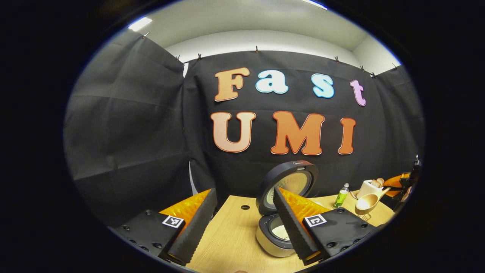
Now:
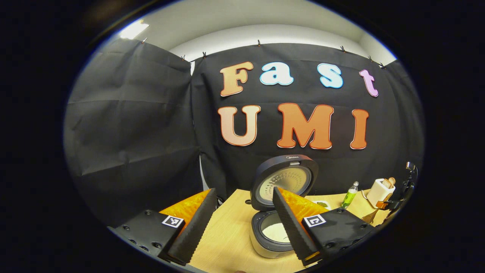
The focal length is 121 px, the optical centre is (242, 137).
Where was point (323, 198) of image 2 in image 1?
[315, 200]
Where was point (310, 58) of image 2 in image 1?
[305, 67]
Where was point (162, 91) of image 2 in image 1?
[155, 92]
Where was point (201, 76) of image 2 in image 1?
[194, 79]
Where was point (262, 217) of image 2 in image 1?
[270, 219]
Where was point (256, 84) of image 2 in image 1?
[252, 91]
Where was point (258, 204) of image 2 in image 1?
[264, 208]
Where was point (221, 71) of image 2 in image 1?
[216, 75]
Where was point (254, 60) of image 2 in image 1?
[250, 66]
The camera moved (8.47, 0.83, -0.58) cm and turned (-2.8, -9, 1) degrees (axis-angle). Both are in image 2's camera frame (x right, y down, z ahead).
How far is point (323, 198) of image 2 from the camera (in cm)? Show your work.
Match in image 1: (315, 200)
Lens distortion: too large to triangulate
Depth by eye ≈ 58.7 cm
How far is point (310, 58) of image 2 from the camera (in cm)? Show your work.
Match in image 1: (305, 67)
Lens distortion: too large to triangulate
Depth by eye ≈ 60.4 cm
